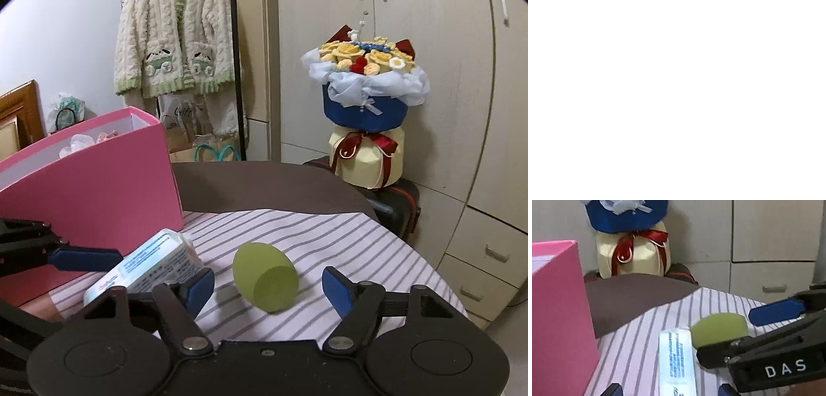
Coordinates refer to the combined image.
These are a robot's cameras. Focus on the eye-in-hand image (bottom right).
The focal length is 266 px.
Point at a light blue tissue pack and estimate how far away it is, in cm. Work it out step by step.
Location: (678, 389)
Endpoints: (658, 389), (696, 386)
Size in pixels = sqrt((696 - 658)^2 + (389 - 386)^2) = 38 px
True size: about 2.1 cm
Depth = focal length * true size / size in pixels = 266 * 2.1 / 38 = 14.7 cm
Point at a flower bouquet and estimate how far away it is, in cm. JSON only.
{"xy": [626, 200], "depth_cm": 48.7}
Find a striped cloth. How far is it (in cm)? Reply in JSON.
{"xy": [637, 342], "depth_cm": 24.9}
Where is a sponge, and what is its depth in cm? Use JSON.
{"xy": [719, 330], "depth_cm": 21.6}
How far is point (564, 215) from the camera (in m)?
0.748
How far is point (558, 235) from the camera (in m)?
0.781
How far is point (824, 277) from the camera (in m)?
0.854
